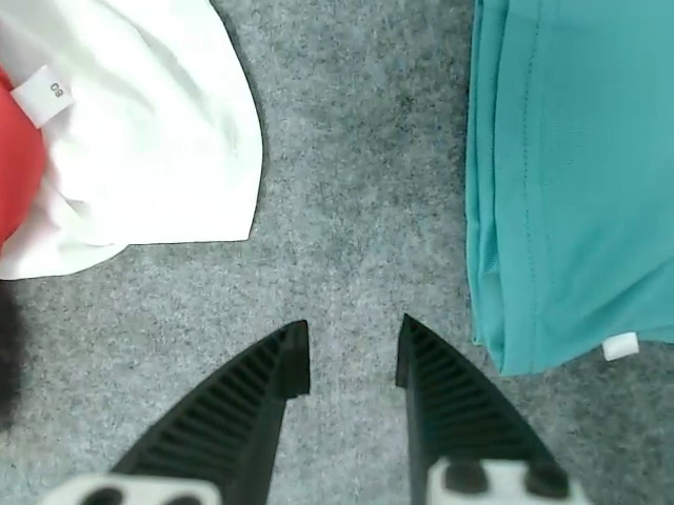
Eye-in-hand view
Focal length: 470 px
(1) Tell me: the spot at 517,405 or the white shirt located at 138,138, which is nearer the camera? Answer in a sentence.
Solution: Checking the spot at 517,405 against the white shirt located at 138,138, the one with less depth is the white shirt located at 138,138.
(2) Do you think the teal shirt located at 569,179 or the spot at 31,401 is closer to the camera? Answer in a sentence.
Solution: The nearer to the camera, of the teal shirt located at 569,179 and the spot at 31,401, is the teal shirt located at 569,179.
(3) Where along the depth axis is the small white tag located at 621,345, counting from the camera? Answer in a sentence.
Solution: The estimated depth of the small white tag located at 621,345 from the camera is 20.4 centimetres.
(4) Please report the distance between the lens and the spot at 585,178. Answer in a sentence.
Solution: Measured from the camera, the spot at 585,178 is 19.2 centimetres away.
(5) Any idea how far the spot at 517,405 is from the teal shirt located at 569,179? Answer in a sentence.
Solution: A straight line from the spot at 517,405 to the teal shirt located at 569,179 would be 10.2 centimetres long.
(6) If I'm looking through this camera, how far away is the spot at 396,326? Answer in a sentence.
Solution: The image puts the spot at 396,326 at a depth of 20.9 centimetres.
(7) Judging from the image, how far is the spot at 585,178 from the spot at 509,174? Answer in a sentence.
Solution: Between the spot at 585,178 and the spot at 509,174, the distance is 3.0 centimetres.
